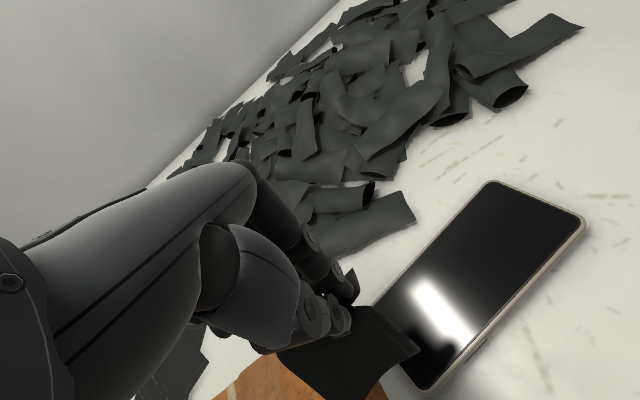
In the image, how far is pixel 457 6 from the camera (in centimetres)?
40.9

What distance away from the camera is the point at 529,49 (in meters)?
0.311

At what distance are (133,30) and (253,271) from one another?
745 mm

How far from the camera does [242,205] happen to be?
109 millimetres

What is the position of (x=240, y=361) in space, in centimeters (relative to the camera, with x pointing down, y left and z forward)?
(16.8, 8.3, 31.9)

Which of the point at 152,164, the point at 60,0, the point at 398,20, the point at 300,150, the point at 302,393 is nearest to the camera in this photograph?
the point at 302,393

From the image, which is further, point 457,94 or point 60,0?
point 60,0

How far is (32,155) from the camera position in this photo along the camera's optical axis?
68.0 centimetres

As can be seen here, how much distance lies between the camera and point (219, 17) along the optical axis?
667 millimetres

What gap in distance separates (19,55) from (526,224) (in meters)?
0.861

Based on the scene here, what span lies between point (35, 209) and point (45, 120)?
23.7cm

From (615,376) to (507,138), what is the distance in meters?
0.192

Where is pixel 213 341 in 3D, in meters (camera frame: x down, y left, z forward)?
(0.165, 0.124, 0.357)

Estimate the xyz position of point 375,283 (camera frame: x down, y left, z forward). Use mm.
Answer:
(76, -51, 279)

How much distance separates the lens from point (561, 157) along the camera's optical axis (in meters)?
0.246

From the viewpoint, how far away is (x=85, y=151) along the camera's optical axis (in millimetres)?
714

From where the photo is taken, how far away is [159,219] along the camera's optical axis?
2.89 inches

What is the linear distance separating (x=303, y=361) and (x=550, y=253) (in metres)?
0.176

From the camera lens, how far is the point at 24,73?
0.601 m

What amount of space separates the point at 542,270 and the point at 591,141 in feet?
0.387

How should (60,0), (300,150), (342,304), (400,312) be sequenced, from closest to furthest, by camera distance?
(342,304)
(400,312)
(300,150)
(60,0)

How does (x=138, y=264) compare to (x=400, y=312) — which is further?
(x=400, y=312)

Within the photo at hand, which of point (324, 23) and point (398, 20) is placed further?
point (324, 23)
